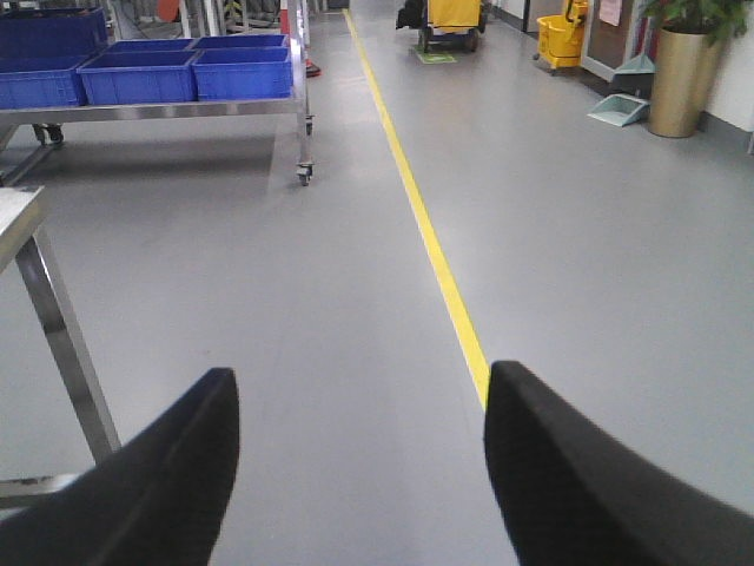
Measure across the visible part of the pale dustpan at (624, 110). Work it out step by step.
Physical size ≈ 28.9 cm
Endpoints: (599, 102), (643, 117)
Apparent size = sqrt((643 - 599)^2 + (117 - 102)^2) = 46 px
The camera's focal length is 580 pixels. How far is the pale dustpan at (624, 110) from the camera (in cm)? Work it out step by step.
Distance from the camera = focal length * physical size / apparent size = 580 * 28.9 / 46 = 364.4 cm
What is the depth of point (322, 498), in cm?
119.7
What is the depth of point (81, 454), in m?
1.43
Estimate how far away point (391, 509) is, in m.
1.17
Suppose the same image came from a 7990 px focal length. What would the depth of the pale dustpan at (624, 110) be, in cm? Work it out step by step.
Distance from the camera = focal length * physical size / apparent size = 7990 * 28.9 / 46 = 5019.8 cm
